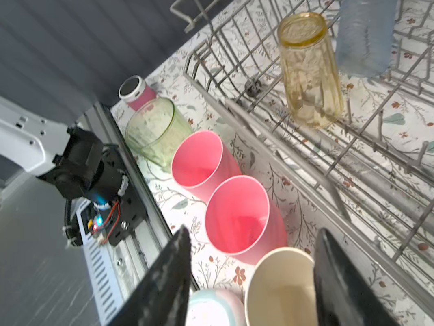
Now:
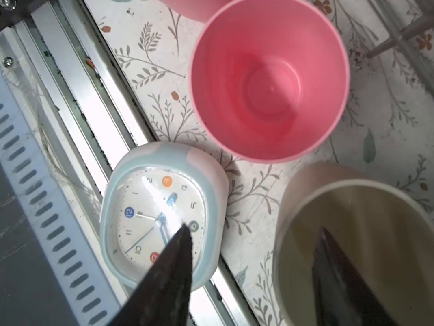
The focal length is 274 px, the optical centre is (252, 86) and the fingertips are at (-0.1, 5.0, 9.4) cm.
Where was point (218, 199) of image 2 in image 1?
[235, 317]
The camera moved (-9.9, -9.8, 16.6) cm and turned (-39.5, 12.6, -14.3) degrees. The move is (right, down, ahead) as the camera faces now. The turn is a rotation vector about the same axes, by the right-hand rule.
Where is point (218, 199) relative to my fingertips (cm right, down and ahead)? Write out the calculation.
Same point in image 1: (235, 317)
Lens distortion: small, but non-square pixels can throw off triangulation
Depth by eye ~ 20.1 cm
Right of the camera ~ -2.5 cm
Down from the camera ~ 7.7 cm
Offset = (right, down, depth) - fingertips = (-2.5, 7.7, 20.1) - (-0.1, 5.0, 9.4) = (-2.4, 2.7, 10.7) cm
Between the fingers? no
